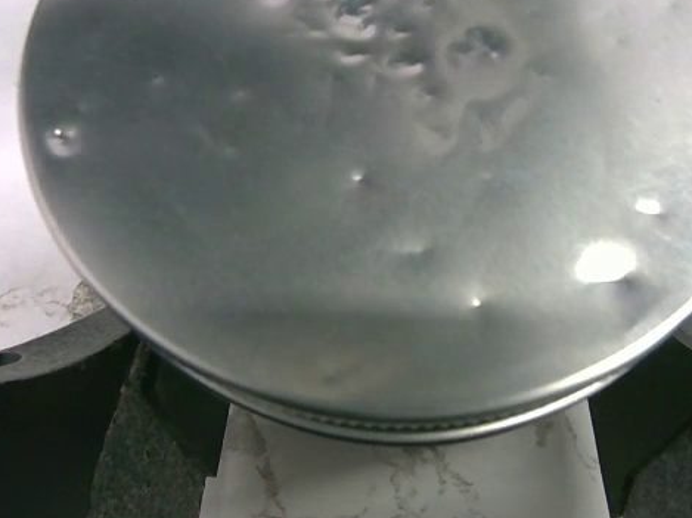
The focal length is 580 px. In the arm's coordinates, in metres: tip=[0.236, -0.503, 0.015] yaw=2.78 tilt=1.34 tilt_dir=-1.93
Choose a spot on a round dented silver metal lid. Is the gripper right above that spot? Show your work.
Round dented silver metal lid: pixel (406, 112)
Spot straight below the gripper: (413, 253)
Offset right in the picture: about 0.002 m
Offset up in the picture: about -0.014 m, after correcting for the viewing angle (in raw pixels, the point is above the landing spot)
Picture right, in the arm's axes = (cos(yaw), sin(yaw)) = (cos(2.78), sin(2.78)) = (-0.935, 0.354)
Picture up, in the arm's axes = (-sin(yaw), cos(yaw)) = (-0.354, -0.935)
Move = offset right * picture right + offset up * picture up = 0.002 * (-0.935, 0.354) + (-0.014) * (-0.354, -0.935) = (0.003, 0.014) m
Target = tip + move = (0.236, -0.503) + (0.003, 0.014) = (0.239, -0.489) m
Distance to move = sqrt(0.003^2 + 0.014^2) = 0.014 m
Lined up (within 0.02 m)? 0.014 < 0.02, so yes
